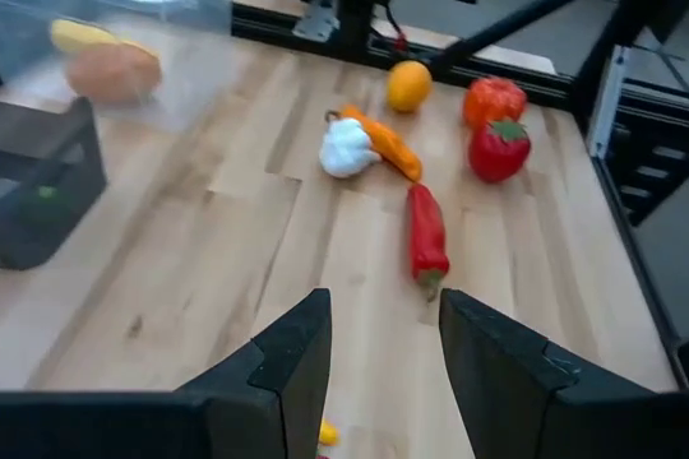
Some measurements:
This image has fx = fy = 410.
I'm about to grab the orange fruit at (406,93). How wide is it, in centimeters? Approx. 6 cm.
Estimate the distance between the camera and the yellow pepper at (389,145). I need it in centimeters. Approx. 46 cm.
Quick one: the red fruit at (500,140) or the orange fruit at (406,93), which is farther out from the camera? The orange fruit.
